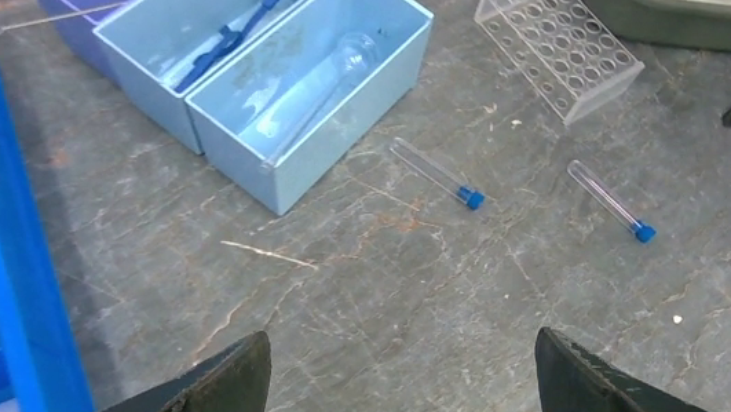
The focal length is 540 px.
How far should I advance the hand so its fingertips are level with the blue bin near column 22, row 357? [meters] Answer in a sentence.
Only counting the approach direction, the blue bin near column 22, row 357 is forward of the fingertip plane by 0.052 m.

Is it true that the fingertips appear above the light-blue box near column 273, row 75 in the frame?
No.

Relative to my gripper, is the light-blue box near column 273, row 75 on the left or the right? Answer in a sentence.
In this image, the light-blue box near column 273, row 75 sits on the gripper's left.

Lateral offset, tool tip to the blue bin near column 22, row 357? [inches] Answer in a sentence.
For the fingers to line up with the blue bin near column 22, row 357, the hand should shift 7.2 in left.

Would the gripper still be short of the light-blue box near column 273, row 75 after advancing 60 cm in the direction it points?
No.

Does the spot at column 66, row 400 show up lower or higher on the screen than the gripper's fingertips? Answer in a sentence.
In the picture, the spot at column 66, row 400 appears lower than the gripper's fingertips.

